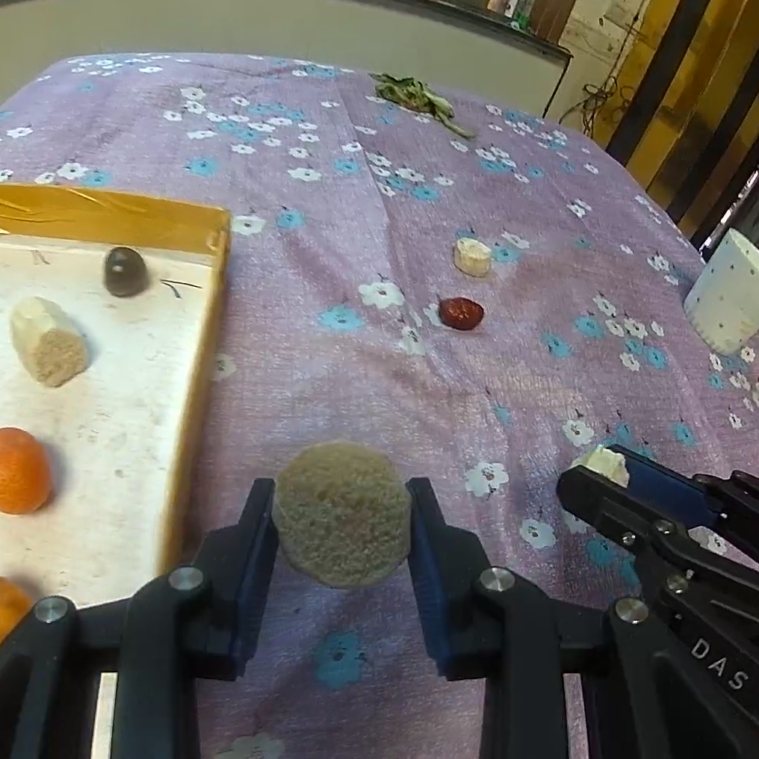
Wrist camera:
To slide the yellow tray at (70, 209) to the horizontal centre of the photo, which way should it move, right or left?
Right
If this photo were printed mirror-reversed across a two-page spread, which page would the yellow tray at (70, 209) be on, right or left?
Right
